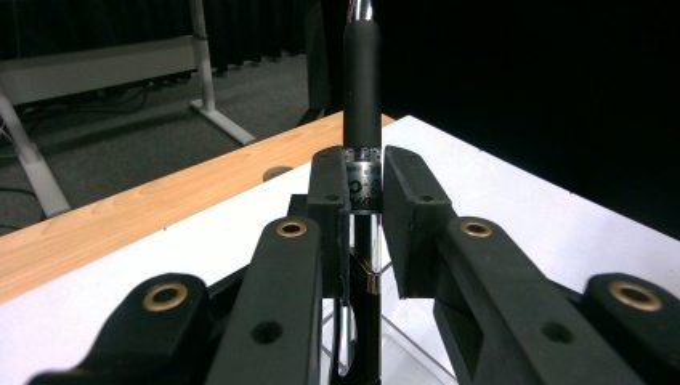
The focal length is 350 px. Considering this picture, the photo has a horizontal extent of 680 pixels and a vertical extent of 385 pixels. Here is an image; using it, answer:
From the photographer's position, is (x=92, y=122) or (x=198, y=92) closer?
(x=92, y=122)

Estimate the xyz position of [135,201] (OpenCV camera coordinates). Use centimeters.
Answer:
(-22.2, 0.9, 37.5)

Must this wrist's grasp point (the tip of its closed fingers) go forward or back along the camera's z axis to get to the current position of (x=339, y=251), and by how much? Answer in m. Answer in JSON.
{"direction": "back", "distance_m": 0.026}

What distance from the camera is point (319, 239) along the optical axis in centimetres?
7.2

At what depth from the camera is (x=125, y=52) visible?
1.529 m

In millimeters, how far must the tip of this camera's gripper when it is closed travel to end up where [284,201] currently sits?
273

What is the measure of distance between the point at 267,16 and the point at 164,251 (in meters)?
2.491

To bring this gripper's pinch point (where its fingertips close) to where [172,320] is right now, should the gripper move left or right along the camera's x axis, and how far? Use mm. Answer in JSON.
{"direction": "left", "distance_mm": 31}

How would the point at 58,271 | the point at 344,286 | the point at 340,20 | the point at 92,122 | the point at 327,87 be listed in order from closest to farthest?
the point at 344,286, the point at 58,271, the point at 340,20, the point at 327,87, the point at 92,122

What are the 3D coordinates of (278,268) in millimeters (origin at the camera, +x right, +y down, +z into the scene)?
(-11, 14, 62)

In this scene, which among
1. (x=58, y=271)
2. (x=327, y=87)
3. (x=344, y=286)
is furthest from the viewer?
(x=327, y=87)

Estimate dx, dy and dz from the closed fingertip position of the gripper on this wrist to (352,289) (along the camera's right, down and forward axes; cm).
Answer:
(-0.1, 3.2, -1.0)

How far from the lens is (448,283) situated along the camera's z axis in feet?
0.255

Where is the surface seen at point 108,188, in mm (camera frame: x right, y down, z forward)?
(-921, -17, 1374)

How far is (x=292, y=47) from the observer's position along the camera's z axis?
274.6 cm

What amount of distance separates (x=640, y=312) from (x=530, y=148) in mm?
827

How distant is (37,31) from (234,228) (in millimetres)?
1881

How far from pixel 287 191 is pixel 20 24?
1.857m

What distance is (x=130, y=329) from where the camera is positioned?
52mm

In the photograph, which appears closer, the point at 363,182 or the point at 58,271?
the point at 363,182

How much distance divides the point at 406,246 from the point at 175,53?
190.5cm

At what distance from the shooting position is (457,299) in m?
0.075

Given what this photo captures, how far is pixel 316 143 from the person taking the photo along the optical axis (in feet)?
1.656

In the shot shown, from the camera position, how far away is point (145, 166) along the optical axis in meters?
1.510

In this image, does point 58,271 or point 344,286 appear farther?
point 58,271

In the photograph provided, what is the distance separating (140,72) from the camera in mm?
1610

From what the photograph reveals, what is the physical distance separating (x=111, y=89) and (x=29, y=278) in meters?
2.062
